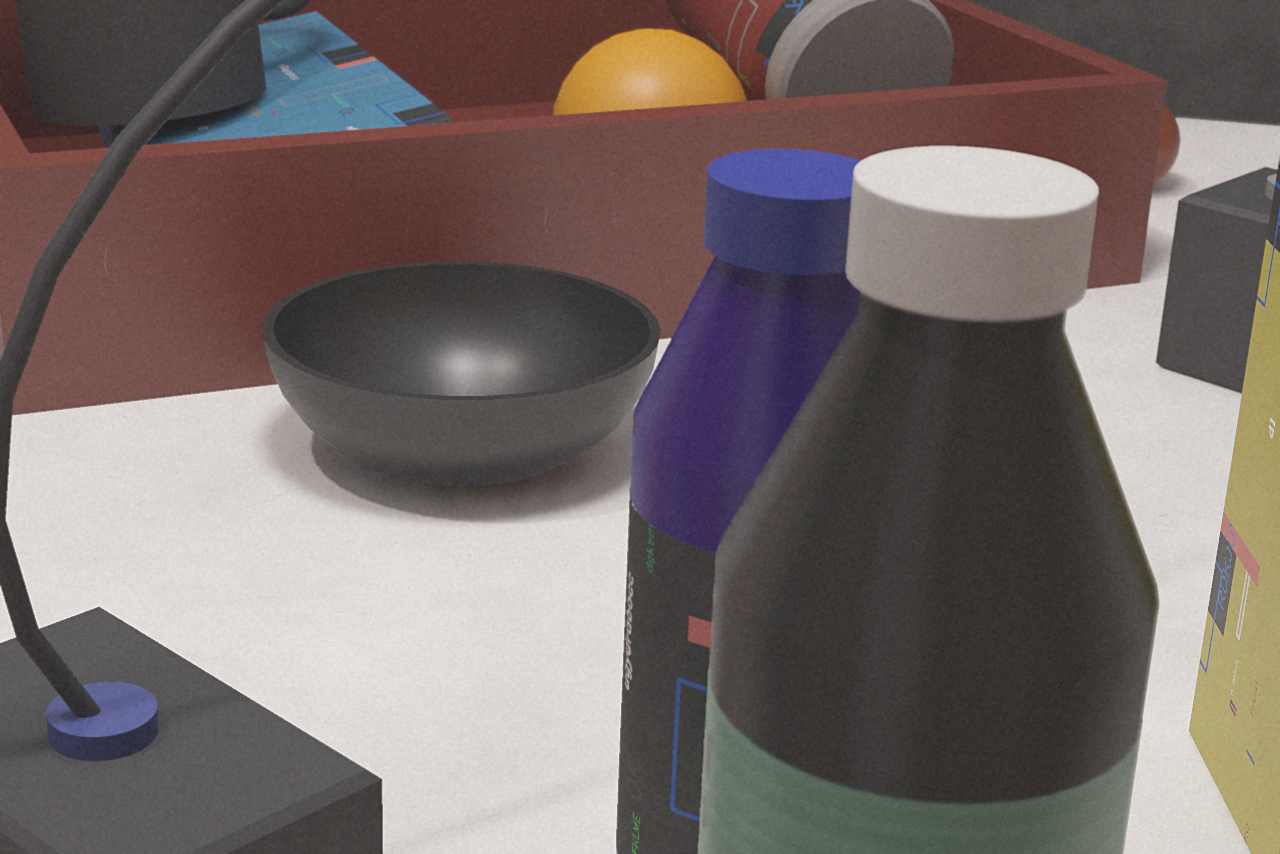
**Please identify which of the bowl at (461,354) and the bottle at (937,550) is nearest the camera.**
the bottle

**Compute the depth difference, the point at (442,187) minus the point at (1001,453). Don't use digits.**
forty centimetres

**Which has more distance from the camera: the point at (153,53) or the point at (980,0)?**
the point at (980,0)

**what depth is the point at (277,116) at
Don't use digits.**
seventy-six centimetres

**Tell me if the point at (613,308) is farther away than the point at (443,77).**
no

